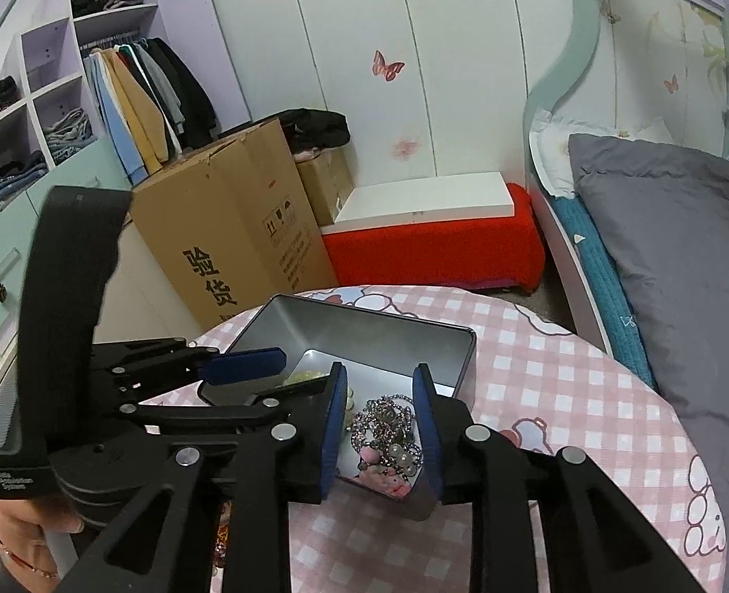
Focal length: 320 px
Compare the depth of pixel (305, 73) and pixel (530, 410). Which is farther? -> Pixel (305, 73).
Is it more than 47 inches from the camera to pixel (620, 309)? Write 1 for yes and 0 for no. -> 0
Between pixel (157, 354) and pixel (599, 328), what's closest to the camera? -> Pixel (157, 354).
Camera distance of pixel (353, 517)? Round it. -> 6 inches.
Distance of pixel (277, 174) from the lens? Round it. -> 33 inches.
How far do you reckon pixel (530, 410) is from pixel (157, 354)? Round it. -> 9 inches.
